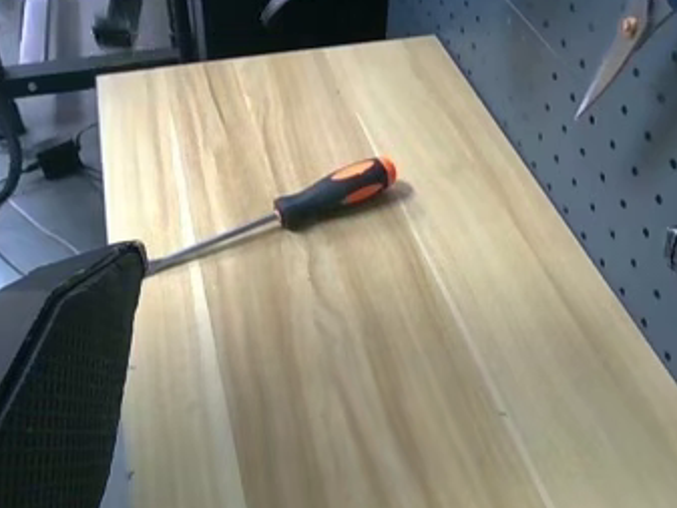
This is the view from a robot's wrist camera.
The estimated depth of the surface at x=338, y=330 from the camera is 45.4 centimeters.
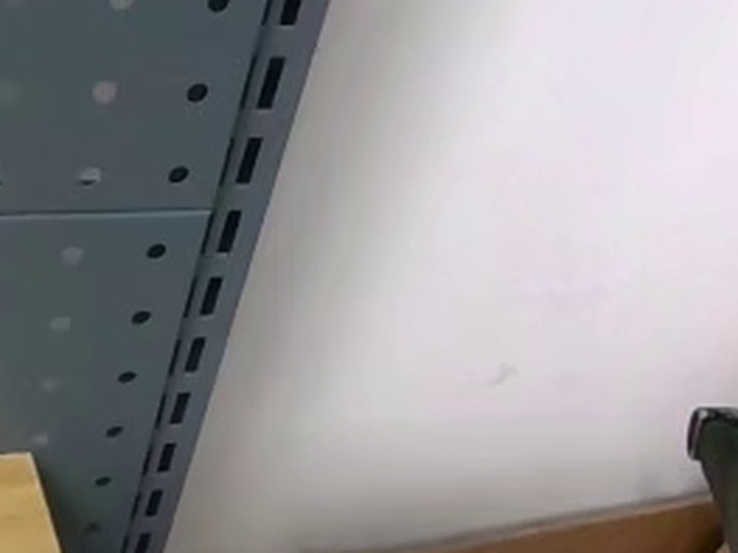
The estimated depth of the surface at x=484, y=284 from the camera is 55.5 centimeters.
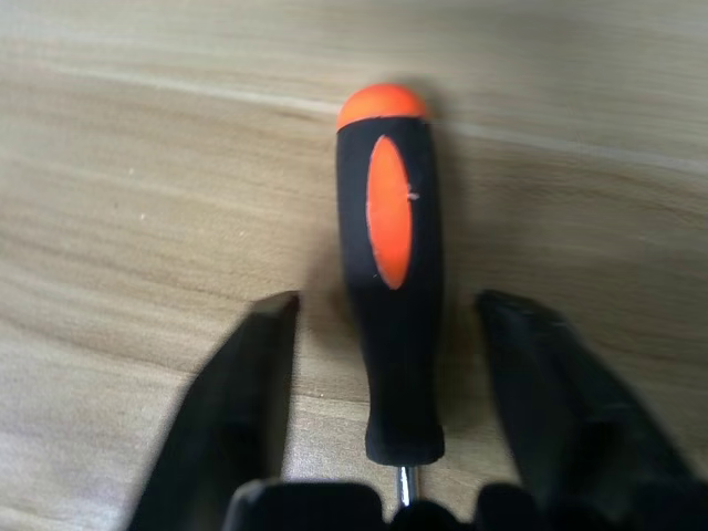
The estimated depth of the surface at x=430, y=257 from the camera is 10.1 centimeters.
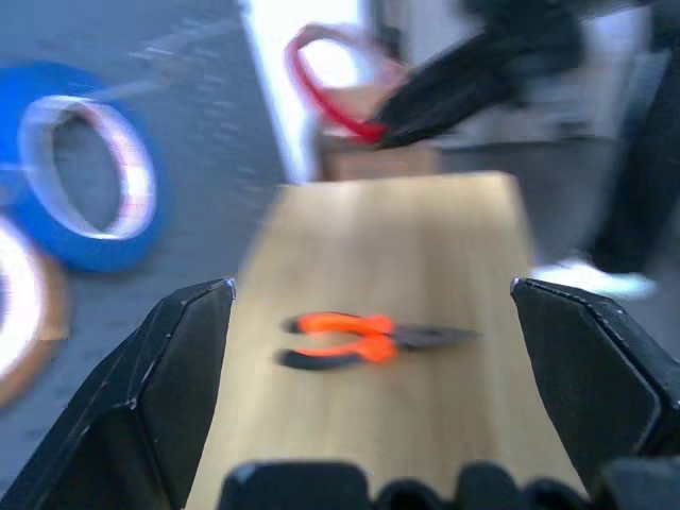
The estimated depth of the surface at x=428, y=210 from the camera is 50.3 centimeters.
